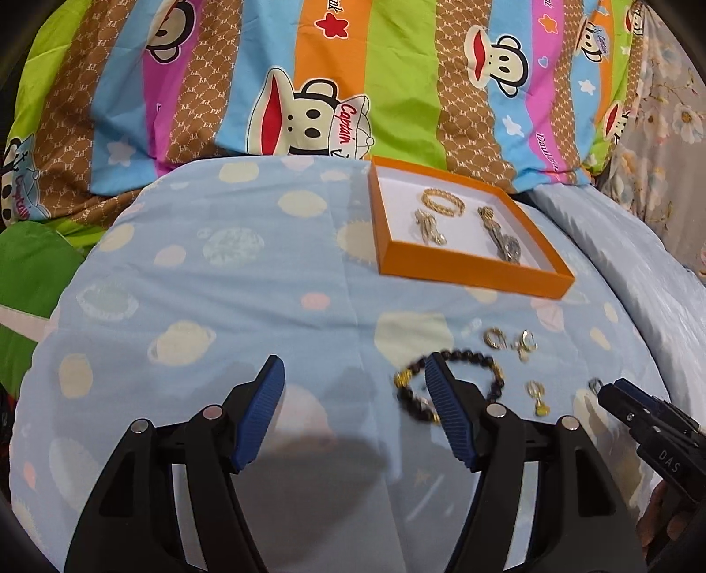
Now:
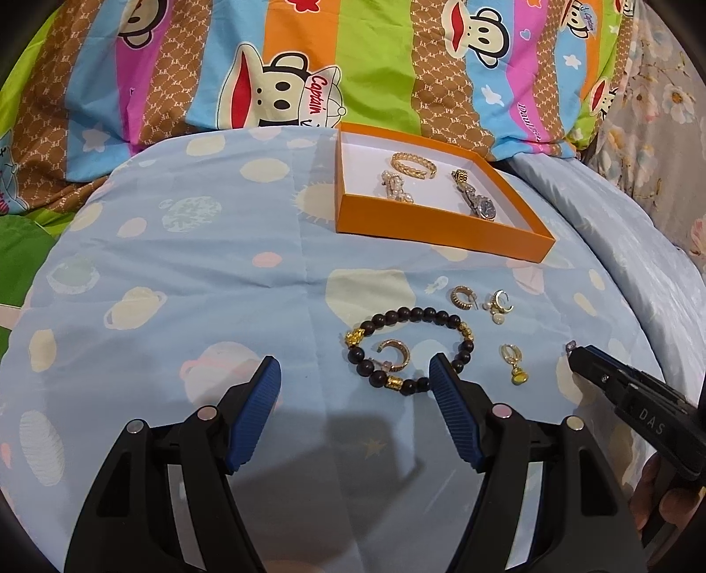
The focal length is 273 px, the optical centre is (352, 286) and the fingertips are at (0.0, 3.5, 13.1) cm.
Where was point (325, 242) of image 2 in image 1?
[369, 284]
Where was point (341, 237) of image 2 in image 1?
[384, 279]
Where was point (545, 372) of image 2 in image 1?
[564, 405]
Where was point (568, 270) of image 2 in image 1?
[585, 305]
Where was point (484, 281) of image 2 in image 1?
[512, 322]
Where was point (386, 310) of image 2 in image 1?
[429, 352]
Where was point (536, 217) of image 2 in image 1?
[556, 253]
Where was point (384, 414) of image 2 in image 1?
[432, 447]
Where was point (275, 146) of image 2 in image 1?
[309, 178]
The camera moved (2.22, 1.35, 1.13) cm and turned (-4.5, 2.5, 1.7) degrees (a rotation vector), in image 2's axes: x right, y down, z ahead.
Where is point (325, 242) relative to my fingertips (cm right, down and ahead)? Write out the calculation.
In image 1: (369, 284)
Lens distortion: small
With the camera's turn undone = (369, 284) rotated by (4.5, -2.5, -1.7) degrees = (357, 262)
Parallax in x = 357 - 325 = 32 px
Pixels from centre = 357 - 352 = 5 px
Depth = (focal length · move right - pixels from centre · move ahead) / parallax = (273 · 2.22 - 5 · 1.13) / 32 = (606.06 - 5.65) / 32 = 600.41 / 32 = 18.8 cm
Right of the camera = (x - centre x) · depth / focal length = (325 - 352) · 18.8 / 273 = -1.9 cm
Down from the camera = (y - centre y) · depth / focal length = (242 - 286) · 18.8 / 273 = -3.0 cm
Offset = (right, down, depth) - fingertips = (-1.9, -3.0, 18.8) - (0.0, 3.5, 13.1) = (-1.9, -6.5, 5.7) cm
If I closed now, would that point be between the fingertips? no
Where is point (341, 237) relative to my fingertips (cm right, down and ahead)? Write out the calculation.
In image 1: (384, 279)
Lens distortion: small
With the camera's turn undone = (384, 279) rotated by (4.5, -2.5, -1.7) degrees = (372, 257)
Parallax in x = 372 - 341 = 31 px
Pixels from centre = 372 - 352 = 20 px
Depth = (focal length · move right - pixels from centre · move ahead) / parallax = (273 · 2.22 - 20 · 1.13) / 31 = (606.06 - 22.6) / 31 = 583.46 / 31 = 18.8 cm
Right of the camera = (x - centre x) · depth / focal length = (341 - 352) · 18.8 / 273 = -0.8 cm
Down from the camera = (y - centre y) · depth / focal length = (237 - 286) · 18.8 / 273 = -3.4 cm
Offset = (right, down, depth) - fingertips = (-0.8, -3.4, 18.8) - (0.0, 3.5, 13.1) = (-0.8, -6.9, 5.7) cm
If I closed now, would that point be between the fingertips? no
